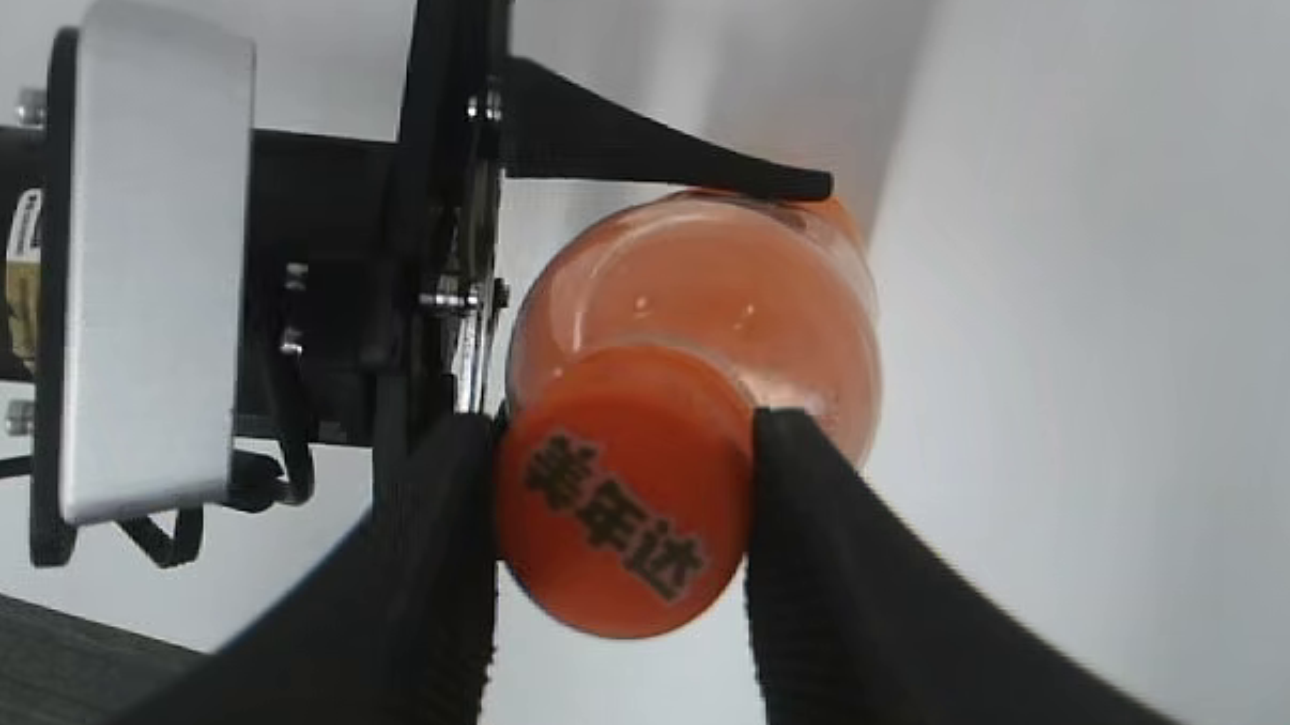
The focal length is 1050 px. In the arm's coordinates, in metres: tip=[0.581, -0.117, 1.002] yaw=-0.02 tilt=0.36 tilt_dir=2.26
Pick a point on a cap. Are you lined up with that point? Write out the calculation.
Cap: pixel (625, 467)
Spot straight below the gripper: (627, 492)
Gap right in the picture ≈ 0.001 m
Gap up in the picture ≈ 0.006 m
Picture right, in the arm's axes = (cos(yaw), sin(yaw)) = (cos(-0.02), sin(-0.02)) = (1.000, -0.020)
Picture up, in the arm's axes = (-sin(yaw), cos(yaw)) = (0.020, 1.000)
Move = gap right × picture right + gap up × picture up = 0.001 × (1.000, -0.020) + 0.006 × (0.020, 1.000) = (0.001, 0.006) m
Goal = tip + move = (0.581, -0.117) + (0.001, 0.006) = (0.582, -0.111) m
Distance to move = √(0.001² + 0.006²) = 0.006 m
Lined up (within 0.02 m)? 0.006 < 0.02, so yes
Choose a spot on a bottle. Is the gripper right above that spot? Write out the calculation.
Bottle: pixel (707, 306)
Spot straight below the gripper: (627, 492)
Gap right in the picture ≈ 0.004 m
Gap up in the picture ≈ 0.016 m
Picture right, in the arm's axes = (cos(yaw), sin(yaw)) = (cos(-0.02), sin(-0.02)) = (1.000, -0.020)
Picture up, in the arm's axes = (-sin(yaw), cos(yaw)) = (0.020, 1.000)
Move = gap right × picture right + gap up × picture up = 0.004 × (1.000, -0.020) + 0.016 × (0.020, 1.000) = (0.004, 0.016) m
Goal = tip + move = (0.581, -0.117) + (0.004, 0.016) = (0.585, -0.101) m
Distance to move = √(0.004² + 0.016²) = 0.016 m
Lined up (within 0.02 m)? 0.016 < 0.02, so yes
